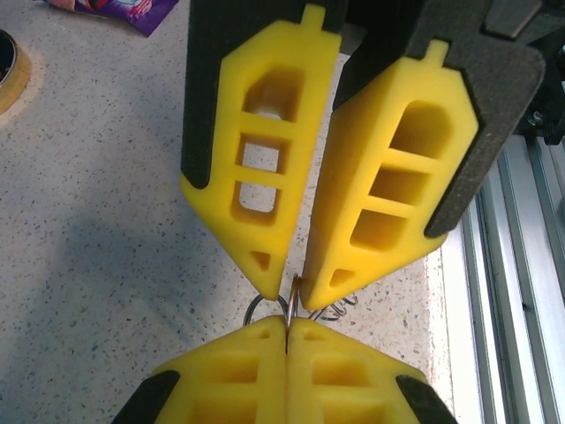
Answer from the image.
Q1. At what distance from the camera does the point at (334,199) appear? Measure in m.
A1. Approximately 0.081 metres

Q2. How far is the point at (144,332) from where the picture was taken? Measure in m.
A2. Approximately 0.253 metres

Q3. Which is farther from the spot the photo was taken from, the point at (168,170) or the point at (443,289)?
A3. The point at (168,170)

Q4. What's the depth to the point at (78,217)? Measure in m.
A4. Approximately 0.299 metres

